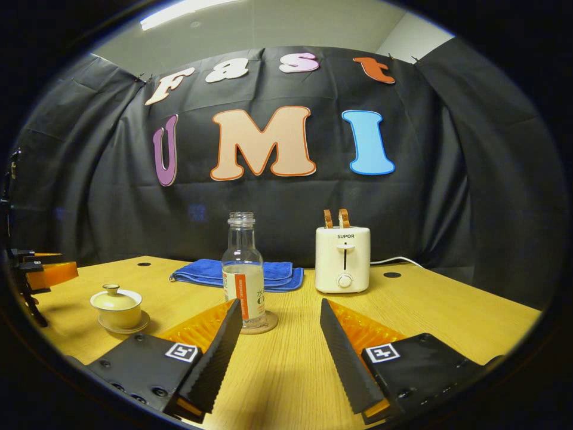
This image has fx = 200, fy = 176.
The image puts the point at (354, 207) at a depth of 23.0 in.
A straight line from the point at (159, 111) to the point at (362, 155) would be 36.1 in long.
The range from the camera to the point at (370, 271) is 20.2 in.
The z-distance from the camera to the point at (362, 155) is 22.7 in.
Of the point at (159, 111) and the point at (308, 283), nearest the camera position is the point at (308, 283).
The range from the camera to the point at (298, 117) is 23.5 in.
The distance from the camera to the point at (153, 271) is 18.7 in.
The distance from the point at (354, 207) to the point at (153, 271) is 26.9 in.
